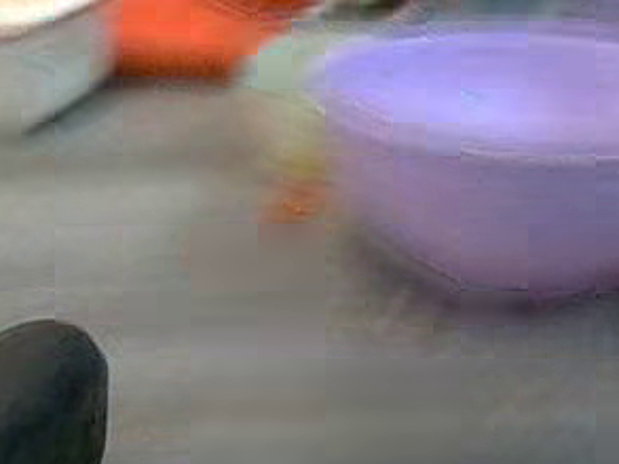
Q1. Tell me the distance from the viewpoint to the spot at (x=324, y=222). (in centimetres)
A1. 31.6 centimetres

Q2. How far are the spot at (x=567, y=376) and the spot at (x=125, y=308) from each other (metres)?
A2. 0.131 metres

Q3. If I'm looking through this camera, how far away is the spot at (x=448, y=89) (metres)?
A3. 0.316 metres

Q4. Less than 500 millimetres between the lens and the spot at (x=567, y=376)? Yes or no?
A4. yes

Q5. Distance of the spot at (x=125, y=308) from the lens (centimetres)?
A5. 26.1 centimetres

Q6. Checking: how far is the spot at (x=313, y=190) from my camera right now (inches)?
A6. 13.5 inches

